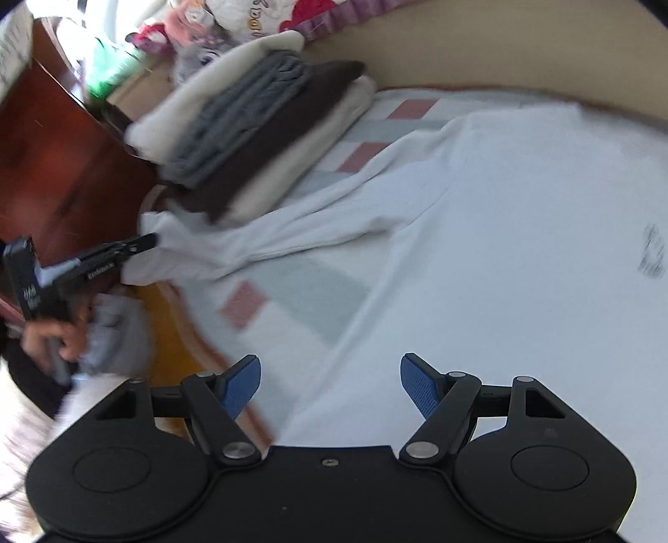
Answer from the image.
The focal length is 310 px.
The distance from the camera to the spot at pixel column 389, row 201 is 32.5 centimeters.
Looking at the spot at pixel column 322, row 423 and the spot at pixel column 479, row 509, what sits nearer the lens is the spot at pixel column 479, row 509.
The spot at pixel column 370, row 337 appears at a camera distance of 24.9 centimeters.
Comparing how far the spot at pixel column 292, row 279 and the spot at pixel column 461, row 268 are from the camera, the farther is the spot at pixel column 292, row 279.
